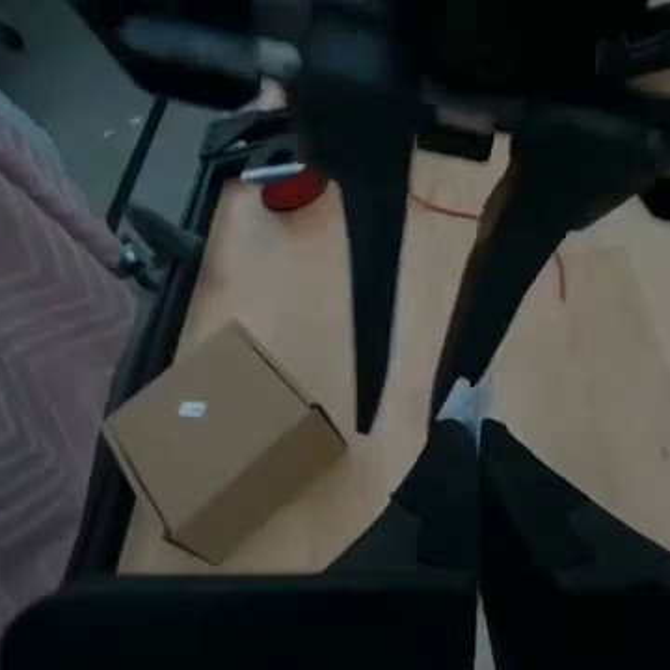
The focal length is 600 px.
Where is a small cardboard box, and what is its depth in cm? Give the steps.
Location: (224, 438)
Opposite edges: (149, 502), (289, 380)
Size in the image = √((289 - 149)² + (502 - 380)²) = 186 px
True size ≈ 9.8 cm
Distance from the camera = focal length × true size / size in the image = 600 × 9.8 / 186 = 31.6 cm
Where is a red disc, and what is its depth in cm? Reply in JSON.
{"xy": [294, 192], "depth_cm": 52.0}
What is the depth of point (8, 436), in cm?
97.6
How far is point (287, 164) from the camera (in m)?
0.517
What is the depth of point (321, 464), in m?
0.359
